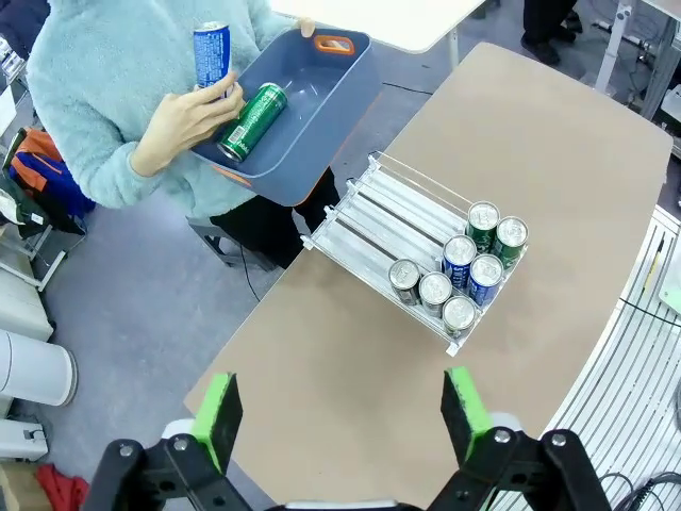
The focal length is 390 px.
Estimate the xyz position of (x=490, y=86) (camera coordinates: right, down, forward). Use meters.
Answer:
(0.365, -0.424, 0.839)

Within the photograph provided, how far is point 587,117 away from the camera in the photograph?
0.748 metres

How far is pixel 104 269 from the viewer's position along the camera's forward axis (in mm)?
2092

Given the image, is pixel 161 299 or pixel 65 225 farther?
pixel 65 225

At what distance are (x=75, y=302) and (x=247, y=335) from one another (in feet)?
6.676

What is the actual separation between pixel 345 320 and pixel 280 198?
0.299 metres

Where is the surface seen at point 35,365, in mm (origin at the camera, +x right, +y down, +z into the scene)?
(-1678, 590, 1547)

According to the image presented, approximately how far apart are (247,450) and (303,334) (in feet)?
0.867

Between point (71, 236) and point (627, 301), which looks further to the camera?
point (71, 236)

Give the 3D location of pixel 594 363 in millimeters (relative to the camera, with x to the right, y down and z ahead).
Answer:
(547, 230, 686)

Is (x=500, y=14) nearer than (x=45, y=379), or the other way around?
(x=45, y=379)

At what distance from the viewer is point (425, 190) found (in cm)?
78.1

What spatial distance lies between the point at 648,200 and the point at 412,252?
1.830 feet

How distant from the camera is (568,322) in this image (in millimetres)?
619

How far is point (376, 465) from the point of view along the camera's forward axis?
24.23 inches

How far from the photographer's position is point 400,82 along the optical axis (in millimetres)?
2076

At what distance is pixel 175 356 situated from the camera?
175.8 centimetres

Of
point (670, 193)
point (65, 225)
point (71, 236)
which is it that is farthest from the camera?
point (71, 236)

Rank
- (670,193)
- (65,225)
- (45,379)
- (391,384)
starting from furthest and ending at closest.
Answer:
(65,225) → (45,379) → (670,193) → (391,384)

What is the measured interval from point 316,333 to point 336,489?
0.994ft

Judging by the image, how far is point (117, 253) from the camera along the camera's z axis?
6.912ft

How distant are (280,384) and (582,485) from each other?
0.694 m

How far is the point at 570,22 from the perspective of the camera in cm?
193.1
